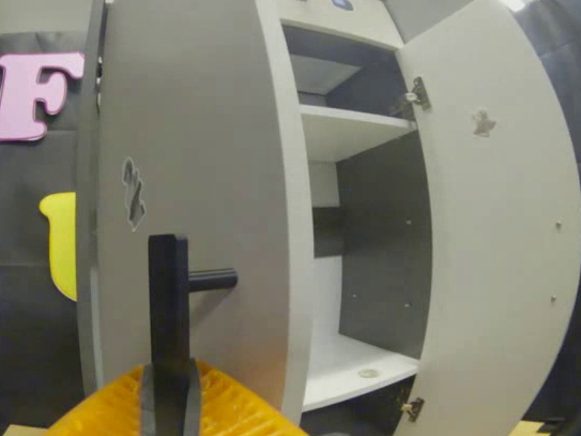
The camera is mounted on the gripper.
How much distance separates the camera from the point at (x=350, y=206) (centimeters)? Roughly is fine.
Around 54 centimeters

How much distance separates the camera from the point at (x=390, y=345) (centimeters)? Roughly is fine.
Around 46 centimeters

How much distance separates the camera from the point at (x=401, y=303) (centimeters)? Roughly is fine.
Around 45 centimeters

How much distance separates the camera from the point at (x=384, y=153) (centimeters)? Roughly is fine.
Around 47 centimeters

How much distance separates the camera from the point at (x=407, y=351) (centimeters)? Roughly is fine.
Around 43 centimeters

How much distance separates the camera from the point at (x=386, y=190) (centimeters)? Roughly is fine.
Around 47 centimeters

